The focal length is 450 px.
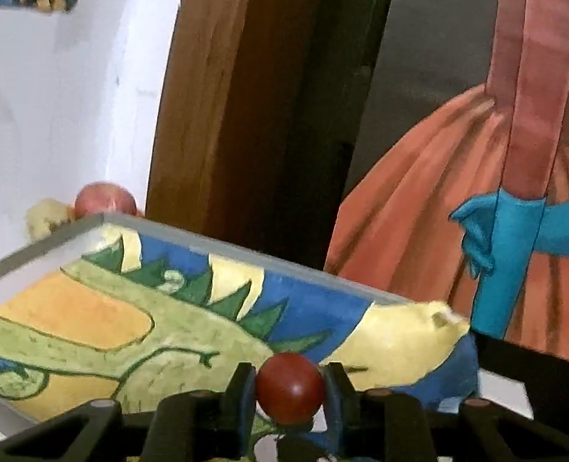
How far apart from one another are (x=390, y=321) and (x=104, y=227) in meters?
0.285

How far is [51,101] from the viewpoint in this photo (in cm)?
39.6

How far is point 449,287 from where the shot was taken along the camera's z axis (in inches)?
25.08

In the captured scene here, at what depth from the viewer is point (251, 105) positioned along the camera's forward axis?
1.660 ft

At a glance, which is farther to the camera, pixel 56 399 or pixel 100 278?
pixel 100 278

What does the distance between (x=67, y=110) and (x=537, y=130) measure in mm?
583

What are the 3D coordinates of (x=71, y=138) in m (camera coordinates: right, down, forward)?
(-0.228, -0.103, 0.439)

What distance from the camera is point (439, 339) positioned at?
13.86 inches

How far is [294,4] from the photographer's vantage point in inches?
20.15

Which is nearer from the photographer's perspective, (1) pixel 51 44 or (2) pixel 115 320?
(2) pixel 115 320

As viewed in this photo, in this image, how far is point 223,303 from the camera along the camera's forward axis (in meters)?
0.376

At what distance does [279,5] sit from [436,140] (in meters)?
0.279

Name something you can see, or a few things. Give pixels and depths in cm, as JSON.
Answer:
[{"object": "small red tomato", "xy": [289, 385], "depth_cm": 13.8}]

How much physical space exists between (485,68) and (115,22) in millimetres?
469

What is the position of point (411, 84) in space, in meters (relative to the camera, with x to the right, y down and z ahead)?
(0.173, -0.204, 0.580)

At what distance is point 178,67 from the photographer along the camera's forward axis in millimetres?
448

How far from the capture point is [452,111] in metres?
0.572

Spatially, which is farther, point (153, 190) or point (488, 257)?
point (488, 257)
